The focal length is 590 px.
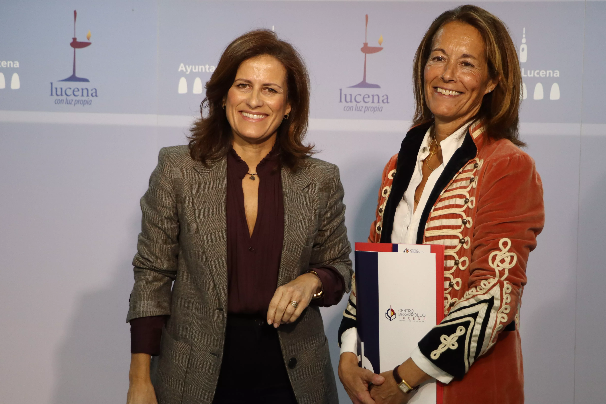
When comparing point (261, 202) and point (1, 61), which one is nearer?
point (261, 202)

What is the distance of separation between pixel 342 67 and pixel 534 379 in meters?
1.93

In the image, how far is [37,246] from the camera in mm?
3258

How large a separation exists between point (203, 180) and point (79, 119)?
184cm

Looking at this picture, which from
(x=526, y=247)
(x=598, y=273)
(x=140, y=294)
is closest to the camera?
(x=526, y=247)

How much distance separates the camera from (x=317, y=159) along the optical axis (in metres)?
2.05

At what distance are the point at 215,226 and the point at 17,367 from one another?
2.25 meters

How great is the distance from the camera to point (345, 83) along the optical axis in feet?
10.3

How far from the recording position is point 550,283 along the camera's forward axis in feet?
10.1

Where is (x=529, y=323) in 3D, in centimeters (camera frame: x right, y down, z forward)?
(119, 64, 312)

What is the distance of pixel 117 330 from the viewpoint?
3.23m

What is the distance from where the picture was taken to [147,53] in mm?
3194

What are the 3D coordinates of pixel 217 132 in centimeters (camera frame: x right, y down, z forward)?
(-26, -21, 182)

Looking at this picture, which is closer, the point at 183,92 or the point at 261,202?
the point at 261,202

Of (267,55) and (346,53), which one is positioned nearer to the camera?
(267,55)

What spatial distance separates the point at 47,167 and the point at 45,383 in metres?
1.17

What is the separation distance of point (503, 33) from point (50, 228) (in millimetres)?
2632

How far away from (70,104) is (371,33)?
1.67m

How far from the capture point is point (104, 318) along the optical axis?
3241mm

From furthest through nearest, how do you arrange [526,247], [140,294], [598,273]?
1. [598,273]
2. [140,294]
3. [526,247]

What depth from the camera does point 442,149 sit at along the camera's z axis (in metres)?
1.55

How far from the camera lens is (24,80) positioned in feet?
10.7

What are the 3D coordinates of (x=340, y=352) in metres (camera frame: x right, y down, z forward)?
(0.14, 0.55, 2.19)
